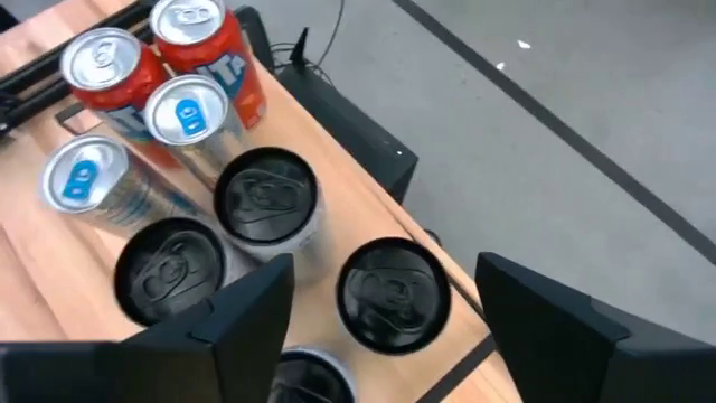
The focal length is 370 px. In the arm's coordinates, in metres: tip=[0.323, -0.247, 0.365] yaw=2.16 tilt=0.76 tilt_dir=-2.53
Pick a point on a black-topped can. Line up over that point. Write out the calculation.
Black-topped can: at (394, 286)
Going straight down, the gripper lands at: (380, 300)
Error right in the picture ≈ 0.007 m
Error up in the picture ≈ 0.006 m
Picture right, in the arm's axes = (cos(yaw), sin(yaw)) = (cos(2.16), sin(2.16)) = (-0.556, 0.831)
Picture up, in the arm's axes = (-sin(yaw), cos(yaw)) = (-0.831, -0.556)
Move = error right × picture right + error up × picture up = 0.007 × (-0.556, 0.831) + 0.006 × (-0.831, -0.556) = (-0.009, 0.002) m
New position = tip + move = (0.323, -0.247) + (-0.009, 0.002) = (0.314, -0.245) m
Length of the move = √((-0.009)² + 0.002²) = 0.009 m
Already lined up (within 0.02 m)? 0.009 < 0.02, so yes
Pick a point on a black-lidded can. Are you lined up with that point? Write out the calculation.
Black-lidded can: at (180, 261)
Going straight down, the gripper lands at: (380, 300)
Error right in the picture ≈ -0.097 m
Error up in the picture ≈ 0.018 m
Picture right, in the arm's axes = (cos(yaw), sin(yaw)) = (cos(2.16), sin(2.16)) = (-0.556, 0.831)
Picture up, in the arm's axes = (-sin(yaw), cos(yaw)) = (-0.831, -0.556)
Move = error right × picture right + error up × picture up = -0.097 × (-0.556, 0.831) + 0.018 × (-0.831, -0.556) = (0.039, -0.091) m
New position = tip + move = (0.323, -0.247) + (0.039, -0.091) = (0.362, -0.338) m
Length of the move = √(0.039² + (-0.091)²) = 0.099 m
Lined up (within 0.02 m)? 0.099 ≥ 0.02, so no
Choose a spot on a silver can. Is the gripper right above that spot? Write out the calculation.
Silver can: at (103, 188)
Going straight down, the gripper lands at: (380, 300)
Error right in the picture ≈ -0.160 m
Error up in the picture ≈ 0.065 m
Picture right, in the arm's axes = (cos(yaw), sin(yaw)) = (cos(2.16), sin(2.16)) = (-0.556, 0.831)
Picture up, in the arm's axes = (-sin(yaw), cos(yaw)) = (-0.831, -0.556)
Move = error right × picture right + error up × picture up = -0.160 × (-0.556, 0.831) + 0.065 × (-0.831, -0.556) = (0.035, -0.169) m
New position = tip + move = (0.323, -0.247) + (0.035, -0.169) = (0.358, -0.416) m
Length of the move = √(0.035² + (-0.169)²) = 0.173 m
Lined up (within 0.02 m)? 0.173 ≥ 0.02, so no
